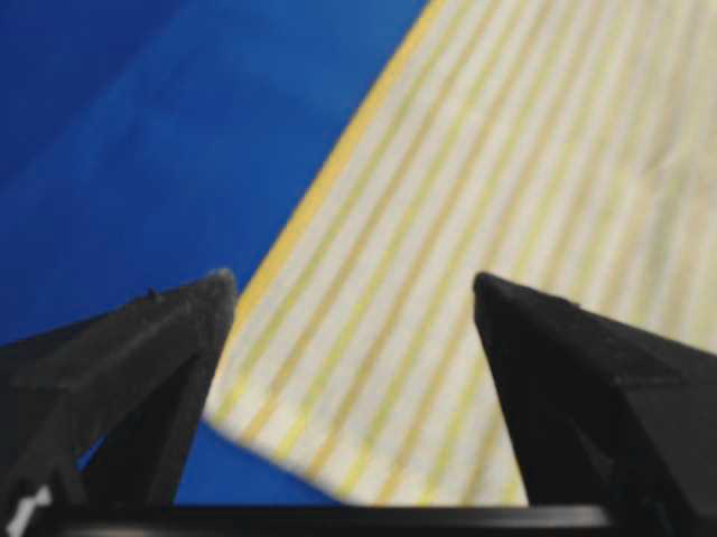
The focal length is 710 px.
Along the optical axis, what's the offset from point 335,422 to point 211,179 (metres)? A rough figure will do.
0.04 meters
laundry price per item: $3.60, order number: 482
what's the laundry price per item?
$3.60 per item
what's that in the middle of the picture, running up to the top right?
it looks like a striped cloth, maybe a towel.
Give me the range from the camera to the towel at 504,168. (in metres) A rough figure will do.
0.34 meters
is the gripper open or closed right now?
it's open, with a wide gap between the two fingers.
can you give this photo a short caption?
a robot gripper hovering over a striped cloth on a blue surface.
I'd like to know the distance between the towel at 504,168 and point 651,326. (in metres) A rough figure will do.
0.10 meters
